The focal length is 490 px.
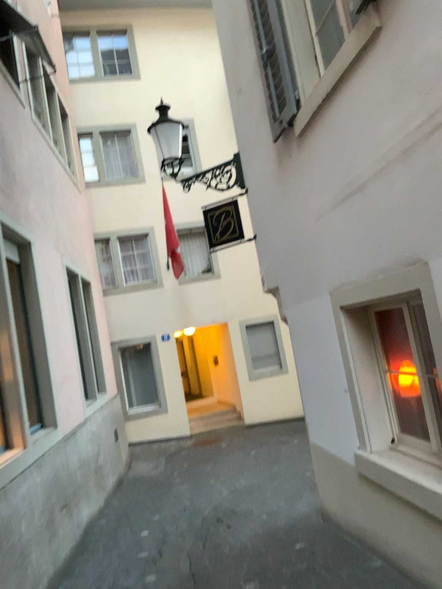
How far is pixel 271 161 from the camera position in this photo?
4387 millimetres

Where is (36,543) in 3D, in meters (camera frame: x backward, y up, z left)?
(-4.04, -2.09, 1.50)

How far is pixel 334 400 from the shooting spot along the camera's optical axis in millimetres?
3861

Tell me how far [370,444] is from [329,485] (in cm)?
102

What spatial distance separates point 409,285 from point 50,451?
3.72 metres

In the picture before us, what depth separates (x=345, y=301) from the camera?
129 inches

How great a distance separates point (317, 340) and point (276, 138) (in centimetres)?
168

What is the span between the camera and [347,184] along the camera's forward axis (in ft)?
9.96

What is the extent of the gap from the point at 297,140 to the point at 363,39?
1212 mm

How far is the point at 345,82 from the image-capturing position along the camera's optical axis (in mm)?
2908

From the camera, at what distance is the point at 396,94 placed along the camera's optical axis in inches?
93.7

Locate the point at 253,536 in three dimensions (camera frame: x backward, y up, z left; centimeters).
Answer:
(-467, -235, -32)

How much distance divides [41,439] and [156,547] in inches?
61.5

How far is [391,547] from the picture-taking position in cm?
323

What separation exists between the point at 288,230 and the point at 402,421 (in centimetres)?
182

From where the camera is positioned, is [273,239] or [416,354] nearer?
[416,354]

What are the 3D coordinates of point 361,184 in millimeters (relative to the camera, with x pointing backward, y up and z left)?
(-2863, 605, -822)

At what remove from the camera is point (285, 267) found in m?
4.58

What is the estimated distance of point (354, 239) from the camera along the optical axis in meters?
3.06
